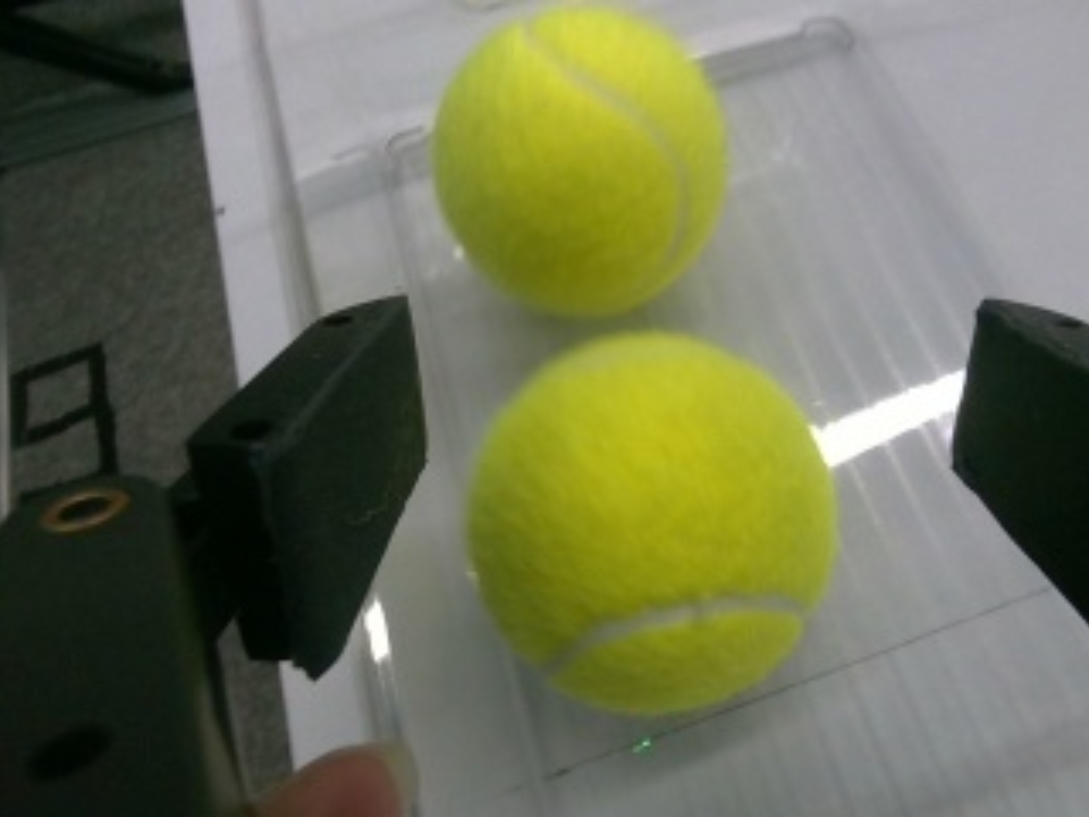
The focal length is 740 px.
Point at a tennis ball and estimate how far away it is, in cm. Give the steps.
Pixel: (580, 151)
Edge pixels: (433, 161), (723, 161)
Size in the image = 723 − 433 = 290 px
True size ≈ 6.2 cm
Distance from the camera = focal length × true size / size in the image = 740 × 6.2 / 290 = 15.8 cm
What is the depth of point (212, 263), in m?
1.023
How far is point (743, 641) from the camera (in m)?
0.126
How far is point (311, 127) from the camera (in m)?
0.229
